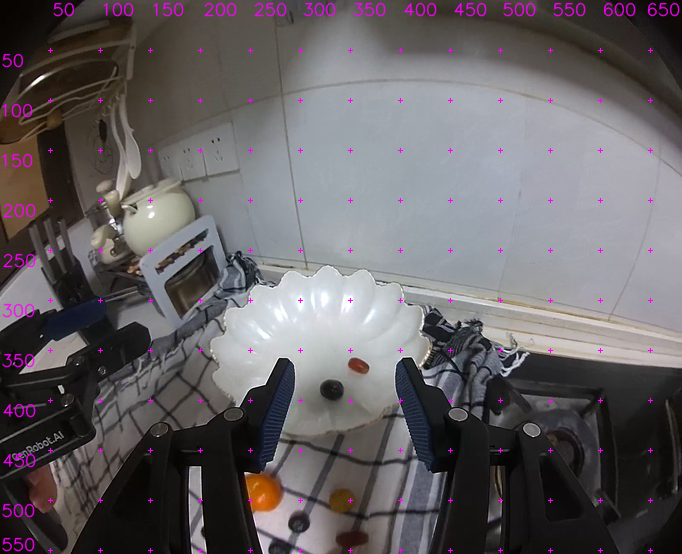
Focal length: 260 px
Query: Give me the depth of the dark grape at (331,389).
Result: roughly 30.1 cm
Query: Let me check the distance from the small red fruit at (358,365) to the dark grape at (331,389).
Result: roughly 5.3 cm
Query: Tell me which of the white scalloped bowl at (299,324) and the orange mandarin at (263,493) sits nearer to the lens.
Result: the orange mandarin
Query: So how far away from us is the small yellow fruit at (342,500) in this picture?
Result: roughly 19.9 cm
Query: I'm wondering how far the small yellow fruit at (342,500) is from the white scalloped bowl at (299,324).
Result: roughly 27.4 cm
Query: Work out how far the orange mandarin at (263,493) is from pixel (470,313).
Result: roughly 38.6 cm
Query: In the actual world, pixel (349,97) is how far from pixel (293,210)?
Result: roughly 20.7 cm
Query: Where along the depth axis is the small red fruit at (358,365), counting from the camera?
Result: roughly 33.5 cm
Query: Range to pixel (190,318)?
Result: roughly 42.2 cm
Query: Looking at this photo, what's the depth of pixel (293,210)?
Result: roughly 42.0 cm
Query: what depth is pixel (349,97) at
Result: roughly 27.8 cm
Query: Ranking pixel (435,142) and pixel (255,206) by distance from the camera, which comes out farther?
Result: pixel (255,206)
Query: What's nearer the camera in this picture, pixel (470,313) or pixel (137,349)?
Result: pixel (137,349)
